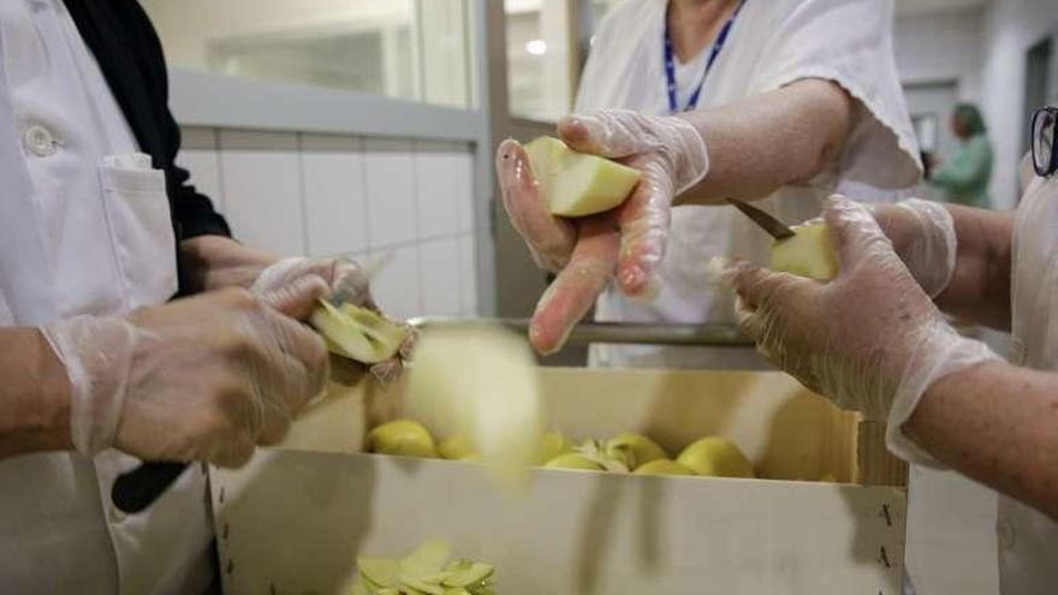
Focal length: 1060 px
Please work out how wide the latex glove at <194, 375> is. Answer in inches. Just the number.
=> 4.3
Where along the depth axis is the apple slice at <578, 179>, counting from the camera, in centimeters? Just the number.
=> 74.4
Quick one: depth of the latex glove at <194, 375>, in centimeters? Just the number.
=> 70.5
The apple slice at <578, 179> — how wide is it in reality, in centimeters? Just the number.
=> 4.6
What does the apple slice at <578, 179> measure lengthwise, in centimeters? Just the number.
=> 7.3
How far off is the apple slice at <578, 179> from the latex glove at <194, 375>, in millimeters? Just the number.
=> 292
